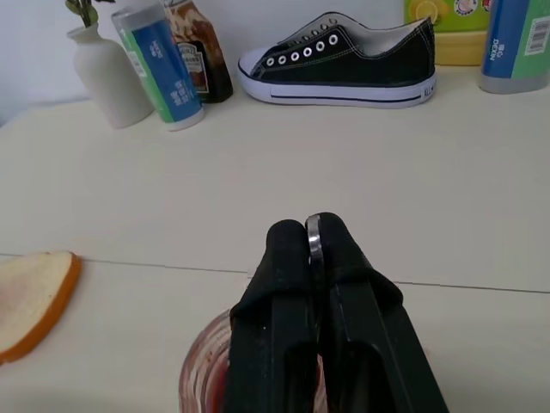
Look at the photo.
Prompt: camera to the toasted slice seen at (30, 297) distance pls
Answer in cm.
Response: 26.7 centimetres

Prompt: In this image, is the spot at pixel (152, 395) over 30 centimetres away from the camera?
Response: nope

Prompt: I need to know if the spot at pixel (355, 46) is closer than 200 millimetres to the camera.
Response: nope

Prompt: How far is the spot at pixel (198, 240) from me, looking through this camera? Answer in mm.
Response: 289 millimetres

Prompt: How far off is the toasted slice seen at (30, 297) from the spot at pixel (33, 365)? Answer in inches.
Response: 2.2 inches

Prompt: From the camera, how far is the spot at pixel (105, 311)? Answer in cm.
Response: 25.6 centimetres

